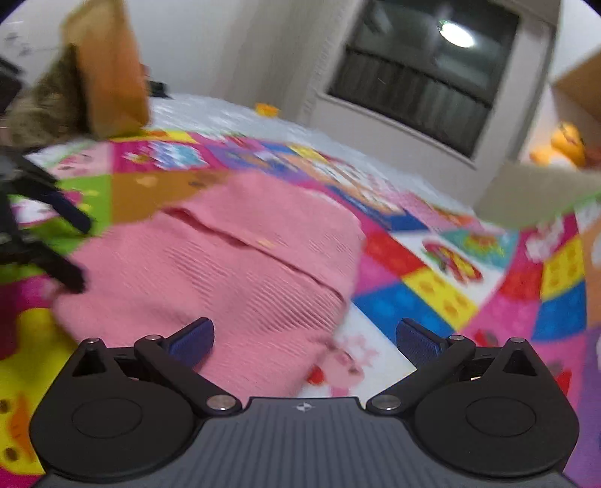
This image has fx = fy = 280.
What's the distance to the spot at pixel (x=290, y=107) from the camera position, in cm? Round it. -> 222
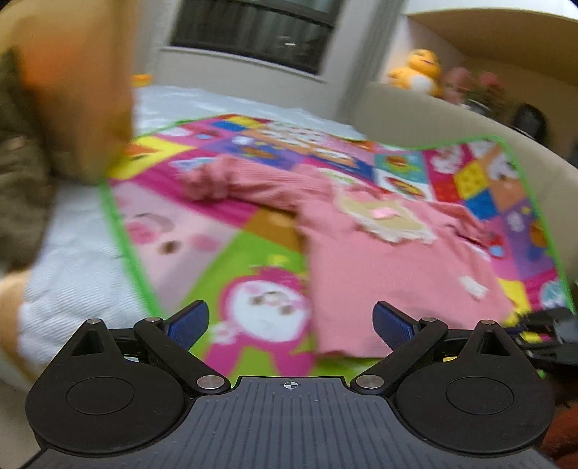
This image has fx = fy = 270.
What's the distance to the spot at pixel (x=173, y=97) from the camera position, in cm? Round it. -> 94
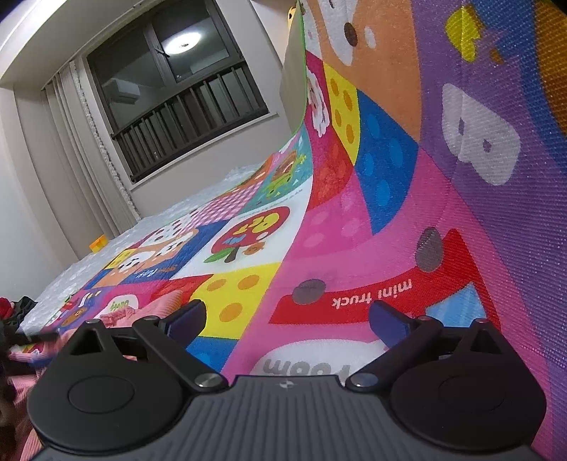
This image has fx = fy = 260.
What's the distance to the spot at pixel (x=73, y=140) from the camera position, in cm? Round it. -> 173
